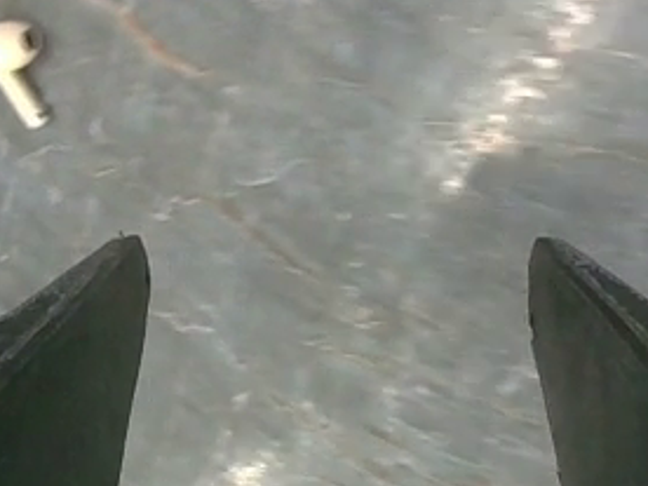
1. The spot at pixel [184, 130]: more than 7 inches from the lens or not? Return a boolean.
true
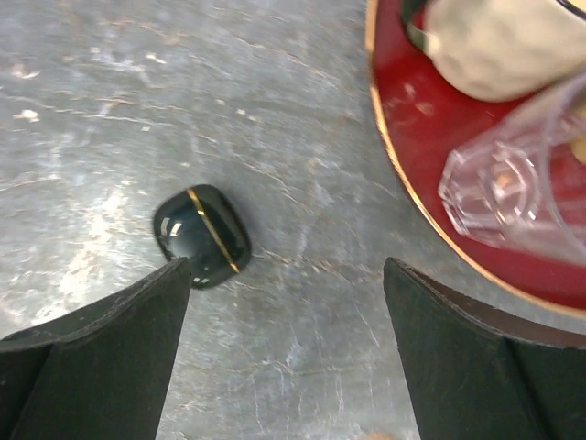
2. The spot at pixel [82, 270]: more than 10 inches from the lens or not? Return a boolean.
false
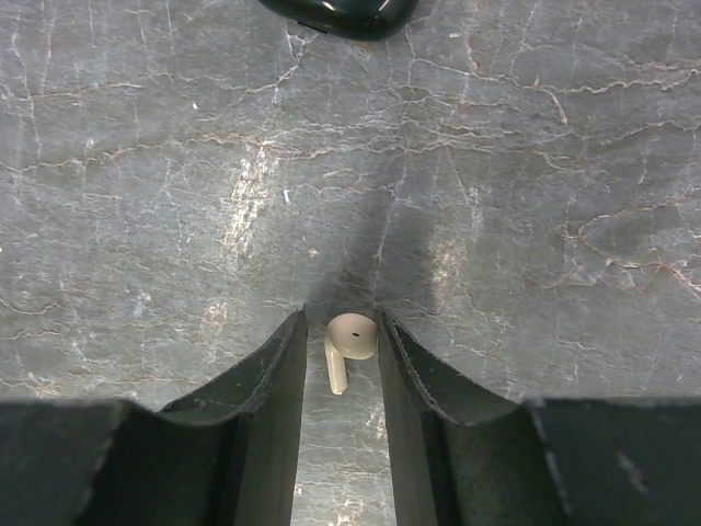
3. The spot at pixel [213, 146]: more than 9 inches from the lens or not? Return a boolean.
false
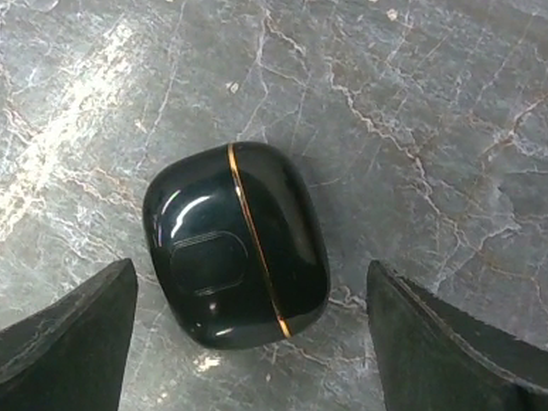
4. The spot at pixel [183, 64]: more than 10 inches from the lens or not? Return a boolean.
false
